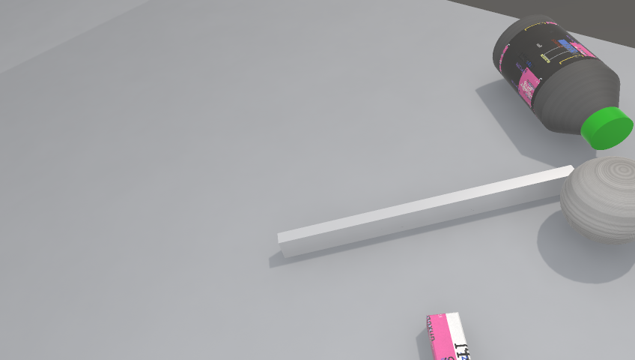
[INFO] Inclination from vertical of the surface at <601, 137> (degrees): 0°
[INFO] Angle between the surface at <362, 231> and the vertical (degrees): 0°
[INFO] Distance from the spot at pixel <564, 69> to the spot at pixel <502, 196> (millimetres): 111 millimetres
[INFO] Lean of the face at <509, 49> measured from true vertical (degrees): 30°
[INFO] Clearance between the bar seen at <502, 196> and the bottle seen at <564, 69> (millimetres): 22 millimetres
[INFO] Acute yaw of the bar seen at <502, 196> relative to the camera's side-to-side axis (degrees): 8°
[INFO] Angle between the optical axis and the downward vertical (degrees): 45°
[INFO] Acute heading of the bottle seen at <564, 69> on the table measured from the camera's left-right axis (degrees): 82°
